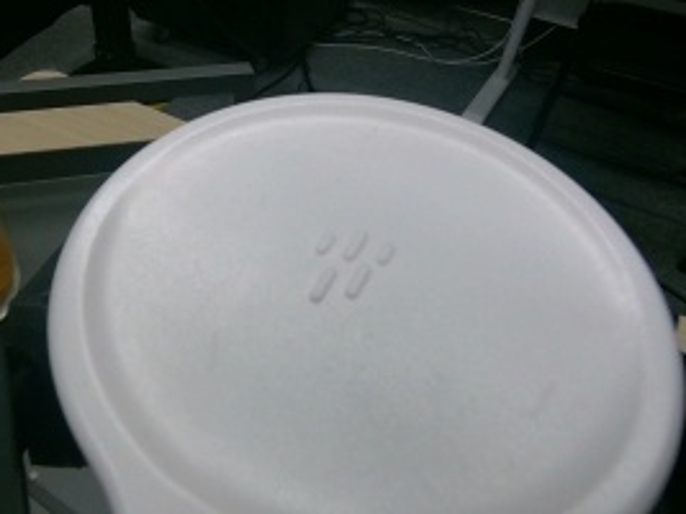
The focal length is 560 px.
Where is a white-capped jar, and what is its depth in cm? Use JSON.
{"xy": [363, 309], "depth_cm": 7.0}
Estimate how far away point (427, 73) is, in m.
2.318
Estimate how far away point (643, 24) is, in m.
1.587
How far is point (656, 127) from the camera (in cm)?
202.1
